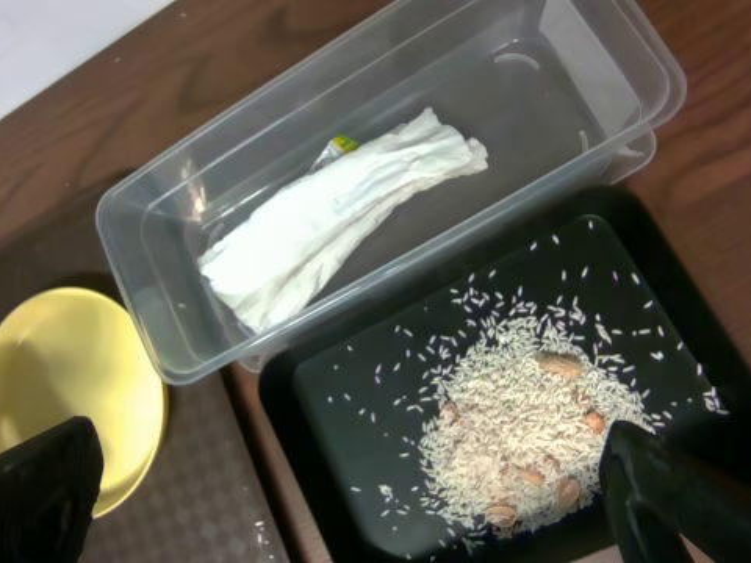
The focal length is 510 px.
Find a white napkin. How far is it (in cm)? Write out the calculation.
Pixel: (349, 204)
Edges: (224, 301), (451, 127)
Size in the image = sqrt((451 - 224)^2 + (301 - 127)^2) = 286 px
Physical size ≈ 19.5 cm
Distance = focal length * physical size / size in the image = 510 * 19.5 / 286 = 34.8 cm
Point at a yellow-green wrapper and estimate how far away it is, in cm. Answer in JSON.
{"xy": [341, 147], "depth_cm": 34.4}
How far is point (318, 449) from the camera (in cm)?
36.8
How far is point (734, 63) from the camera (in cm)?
32.5
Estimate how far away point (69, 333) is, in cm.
43.2
